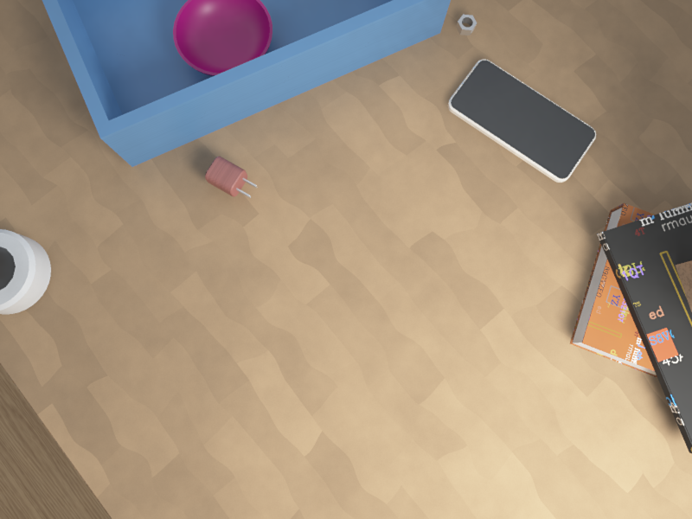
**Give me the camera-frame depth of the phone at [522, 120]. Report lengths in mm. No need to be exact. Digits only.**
559

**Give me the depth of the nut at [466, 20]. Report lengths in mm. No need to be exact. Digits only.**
585

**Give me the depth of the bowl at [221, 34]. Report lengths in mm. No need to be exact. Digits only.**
575

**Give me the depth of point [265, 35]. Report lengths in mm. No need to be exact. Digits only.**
563

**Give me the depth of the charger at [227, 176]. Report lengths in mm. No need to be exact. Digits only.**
524

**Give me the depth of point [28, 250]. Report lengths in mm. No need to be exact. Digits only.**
499

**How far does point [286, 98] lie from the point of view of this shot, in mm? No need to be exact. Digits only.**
565

